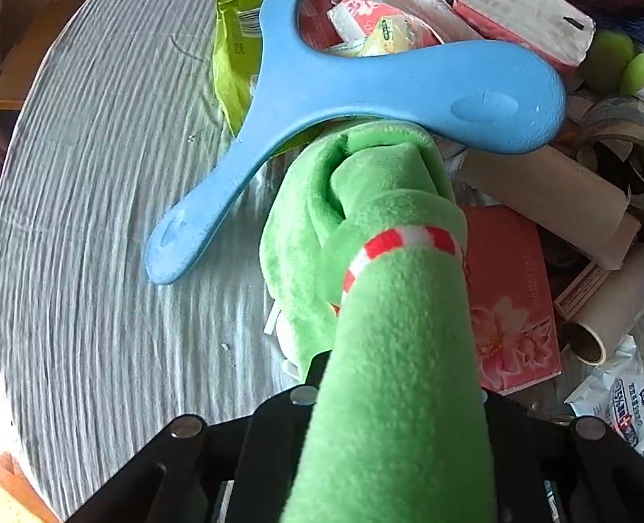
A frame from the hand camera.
Need the closer of the point at <253, 522> and the grey-clothed round table at <103, 175> to the camera.
The point at <253, 522>

Which is further off, the blue three-armed boomerang at <386, 87> or the green plush toy at <386, 332>?
The blue three-armed boomerang

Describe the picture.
A black gripper is at a soft green plush item with a red-and-white striped band, next to a blue three-armed object and a pile of boxes, cardboard tubes and packets on a grey ribbed surface.

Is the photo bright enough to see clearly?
Yes, the scene is well lit and the main objects are easy to see.

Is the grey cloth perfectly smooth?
No, it is covered in fine ridges or wrinkles.

Kindly provide the distance between the grey-clothed round table at <103, 175> and the blue three-armed boomerang at <386, 87>. [cm] Roughly is fine.
23 cm

